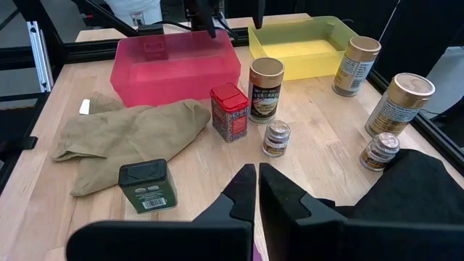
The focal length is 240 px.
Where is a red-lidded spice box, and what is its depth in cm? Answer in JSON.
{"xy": [229, 100], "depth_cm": 38.2}
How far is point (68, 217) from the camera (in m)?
0.33
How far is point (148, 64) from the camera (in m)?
0.59
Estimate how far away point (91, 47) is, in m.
0.62
